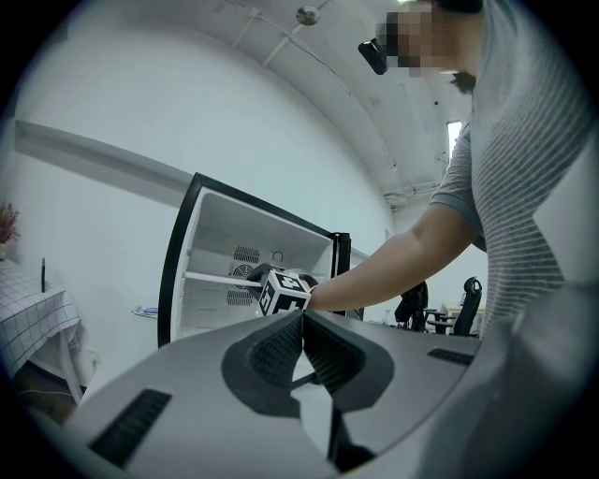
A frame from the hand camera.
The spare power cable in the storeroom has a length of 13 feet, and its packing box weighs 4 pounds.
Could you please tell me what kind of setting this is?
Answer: It is an indoor room with white walls and a high, pale ceiling.
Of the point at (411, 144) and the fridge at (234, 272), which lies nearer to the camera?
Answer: The fridge at (234, 272)
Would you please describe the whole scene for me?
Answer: A person in a grey patterned short-sleeved top is reaching an arm forward, with a device worn on the head and the face blurred out. Beyond the dark gripper jaws in the foreground is an open compartment with a pale interior and dark edges, and a cube with black-and-white markers is near the person's hand. A table with a checked cloth stands to the left, and dark office chairs are in the background on the right.
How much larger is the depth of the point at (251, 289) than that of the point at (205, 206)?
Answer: Around 6.2 cm
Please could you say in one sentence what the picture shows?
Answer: The picture shows a wide-angle view past a gripper of a person reaching towards an open fridge-like compartment in a white room.
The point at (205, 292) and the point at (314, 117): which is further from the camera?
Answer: The point at (314, 117)
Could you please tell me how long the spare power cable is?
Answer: It is 13 feet long.
